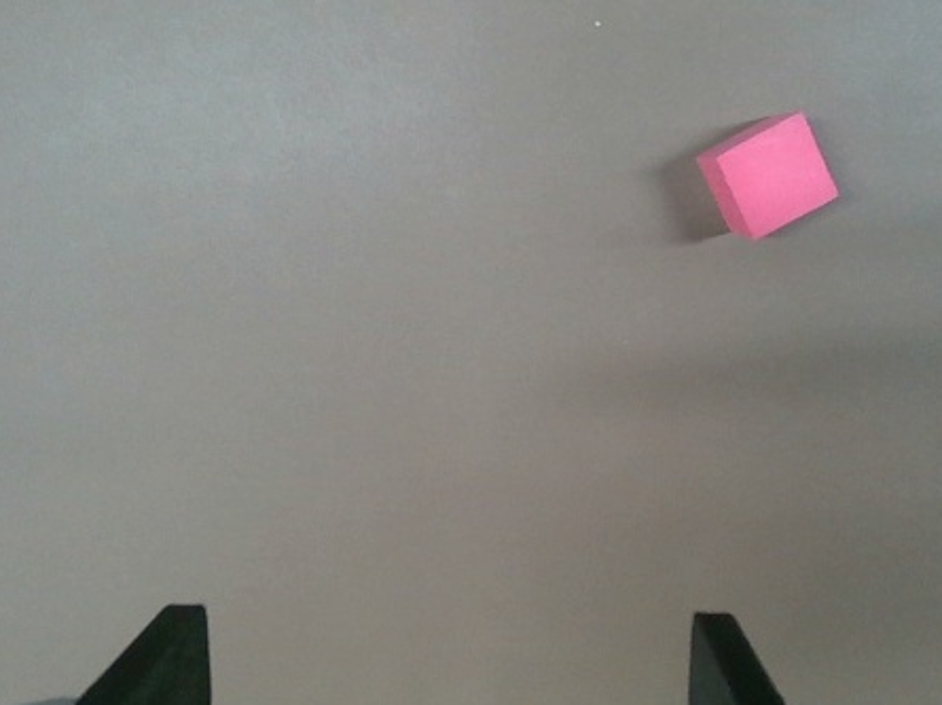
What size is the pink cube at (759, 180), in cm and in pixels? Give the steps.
Actual size ≈ 6.7 cm
Endpoints: (718, 201), (818, 151)
Size in the image = sqrt((818 - 718)^2 + (201 - 151)^2) = 112 px
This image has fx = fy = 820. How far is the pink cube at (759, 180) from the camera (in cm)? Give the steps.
Depth = focal length * actual size / size in the image = 820 * 6.7 / 112 = 49.1 cm
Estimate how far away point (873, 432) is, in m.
0.610
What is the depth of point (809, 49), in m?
0.551
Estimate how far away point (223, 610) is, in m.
0.657
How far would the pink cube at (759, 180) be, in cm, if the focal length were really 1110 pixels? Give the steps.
Depth = focal length * actual size / size in the image = 1110 * 6.7 / 112 = 66.4 cm
